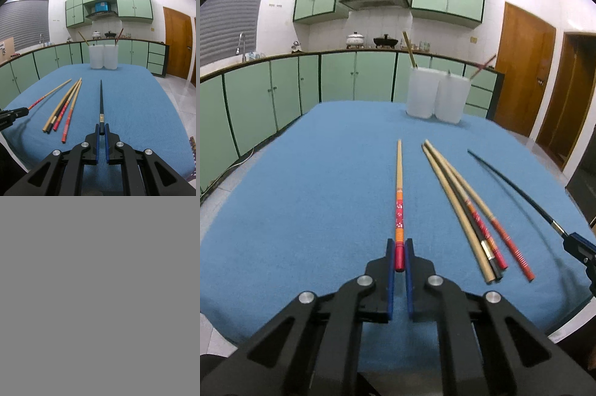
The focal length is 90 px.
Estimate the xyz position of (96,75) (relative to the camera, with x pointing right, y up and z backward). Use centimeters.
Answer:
(-0.7, 9.5, -37.9)

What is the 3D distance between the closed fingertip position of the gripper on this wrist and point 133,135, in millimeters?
54

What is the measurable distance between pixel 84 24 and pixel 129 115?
2976mm

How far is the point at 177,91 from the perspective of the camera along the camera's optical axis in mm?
1185

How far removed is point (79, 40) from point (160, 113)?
3.23 meters

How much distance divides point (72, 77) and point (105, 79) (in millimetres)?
142

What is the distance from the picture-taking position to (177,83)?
1459 millimetres

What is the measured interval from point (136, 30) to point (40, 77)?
97.97 inches

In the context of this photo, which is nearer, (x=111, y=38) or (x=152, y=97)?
(x=152, y=97)

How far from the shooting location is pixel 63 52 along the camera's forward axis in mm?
1717

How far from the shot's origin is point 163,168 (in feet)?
0.12

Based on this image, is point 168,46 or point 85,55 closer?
point 168,46

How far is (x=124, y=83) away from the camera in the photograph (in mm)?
298

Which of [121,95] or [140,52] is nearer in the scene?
[121,95]

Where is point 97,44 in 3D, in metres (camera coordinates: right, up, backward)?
(-0.025, 1.313, -1.987)

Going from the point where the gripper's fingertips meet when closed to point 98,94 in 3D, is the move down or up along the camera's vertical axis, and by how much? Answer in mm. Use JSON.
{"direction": "up", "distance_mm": 52}

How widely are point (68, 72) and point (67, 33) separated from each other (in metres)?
2.69

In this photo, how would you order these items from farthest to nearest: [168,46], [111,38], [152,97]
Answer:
[111,38] > [168,46] > [152,97]

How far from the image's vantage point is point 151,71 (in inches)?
70.09

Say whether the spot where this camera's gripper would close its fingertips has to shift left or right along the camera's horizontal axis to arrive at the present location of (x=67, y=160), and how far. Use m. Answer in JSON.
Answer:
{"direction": "left", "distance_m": 0.030}

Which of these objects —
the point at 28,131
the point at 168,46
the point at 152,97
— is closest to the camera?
the point at 28,131

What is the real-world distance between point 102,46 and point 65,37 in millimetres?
2602

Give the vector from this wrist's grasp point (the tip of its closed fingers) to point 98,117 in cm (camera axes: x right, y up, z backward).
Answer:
(-0.5, 0.5, -4.9)

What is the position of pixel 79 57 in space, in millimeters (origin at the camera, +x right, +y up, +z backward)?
(-496, 1067, -2270)

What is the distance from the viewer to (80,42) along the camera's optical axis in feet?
6.92

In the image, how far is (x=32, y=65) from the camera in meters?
1.17

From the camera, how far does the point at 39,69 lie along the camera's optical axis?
4.328 ft
